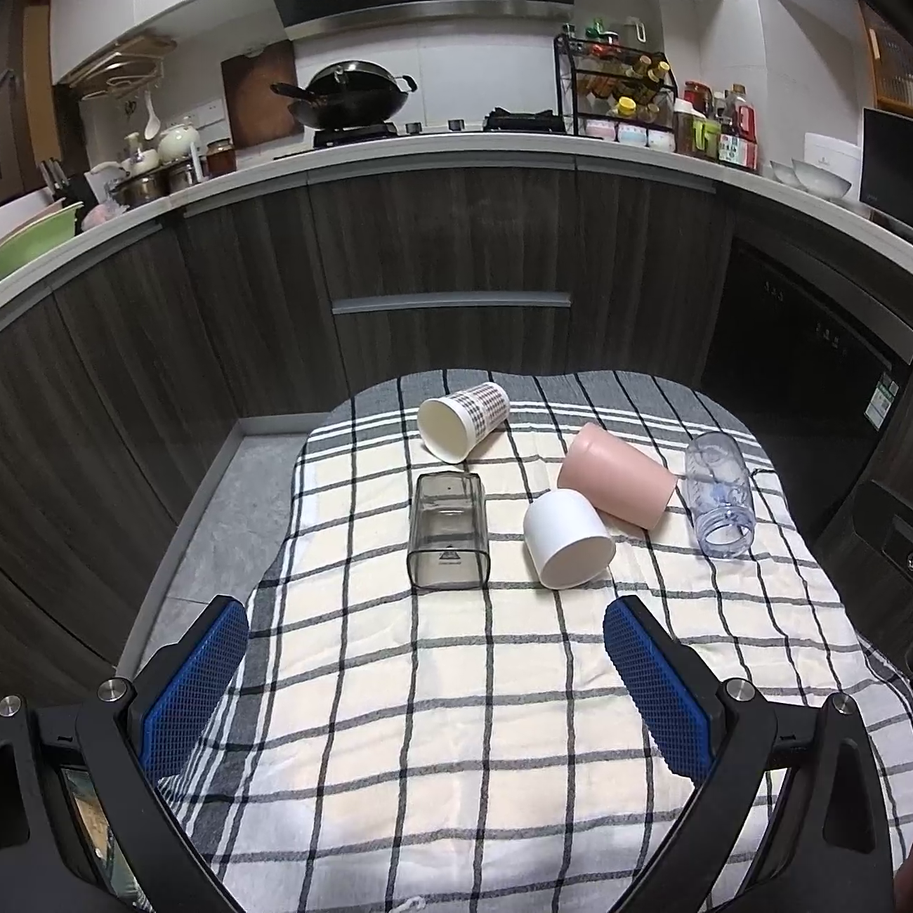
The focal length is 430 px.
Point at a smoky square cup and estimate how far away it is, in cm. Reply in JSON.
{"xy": [449, 529], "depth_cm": 40.9}
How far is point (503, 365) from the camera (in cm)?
110.1
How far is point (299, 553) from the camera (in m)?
0.40
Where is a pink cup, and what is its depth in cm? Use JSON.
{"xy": [616, 474], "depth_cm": 36.8}
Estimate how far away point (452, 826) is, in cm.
21.9
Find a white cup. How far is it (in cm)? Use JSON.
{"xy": [566, 539], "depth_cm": 31.6}
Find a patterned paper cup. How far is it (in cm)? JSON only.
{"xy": [461, 419], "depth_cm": 43.4}
